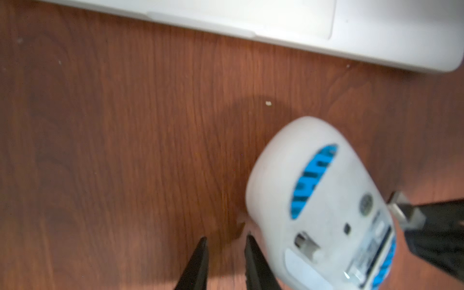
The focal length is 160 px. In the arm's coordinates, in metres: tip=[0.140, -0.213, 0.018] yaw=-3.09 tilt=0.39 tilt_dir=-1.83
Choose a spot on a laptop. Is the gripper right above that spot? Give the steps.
Laptop: pixel (408, 34)
Spot straight below the gripper: (226, 230)
Gap right in the picture ≈ 0.106 m
Gap up in the picture ≈ 0.112 m
Picture right, in the arm's axes = (cos(yaw), sin(yaw)) = (cos(-3.09), sin(-3.09)) = (-0.999, -0.052)
Picture up, in the arm's axes = (-sin(yaw), cos(yaw)) = (0.052, -0.999)
Move = gap right * picture right + gap up * picture up = 0.106 * (-0.999, -0.052) + 0.112 * (0.052, -0.999) = (-0.100, -0.117) m
New position = tip + move = (0.140, -0.213) + (-0.100, -0.117) = (0.040, -0.330) m
Distance to move = sqrt((-0.100)^2 + (-0.117)^2) = 0.154 m
Lined up (within 0.02 m)? 0.154 >= 0.02, so no
